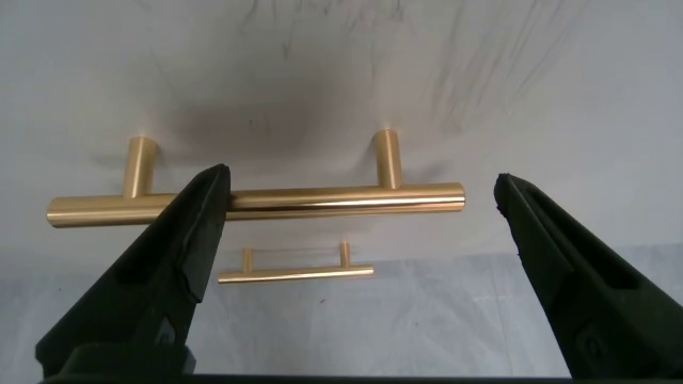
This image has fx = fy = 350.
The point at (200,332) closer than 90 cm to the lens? Yes
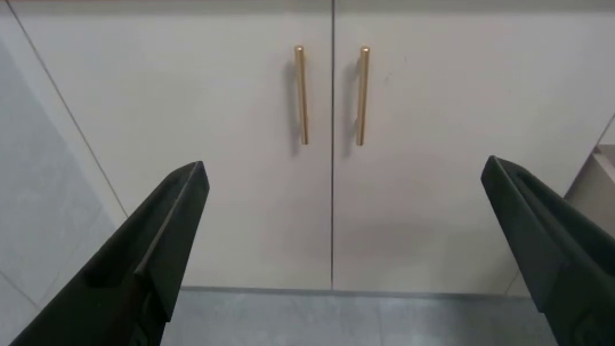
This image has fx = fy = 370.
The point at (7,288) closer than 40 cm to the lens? No
